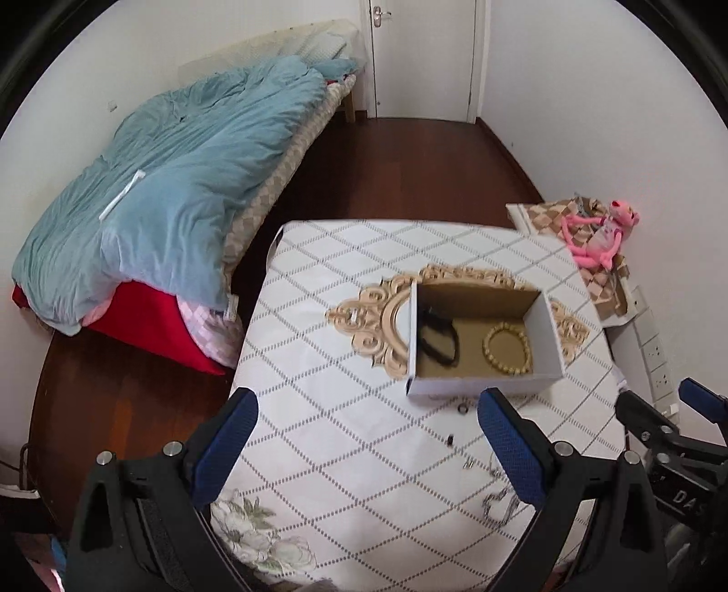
How far does the blue quilt at x=173, y=182 sit from point x=457, y=156 (millimetres)? approx. 1622mm
How far does point x=575, y=236 sit from point x=518, y=200 (millimetres)? approx. 582mm
How far does point x=548, y=221 sit from point x=303, y=165 (millimetres)? approx. 1334mm
How far does point x=580, y=237 sit from point x=472, y=286 (millimetres)? approx. 790mm
Depth-wise, which is further back, the blue quilt at x=173, y=182 or point x=548, y=221? point x=548, y=221
At what distance from the camera does point x=575, y=236 appear (millimetres)? approx. 755mm
Less than 610mm from the camera: is that where point x=472, y=286 is? yes
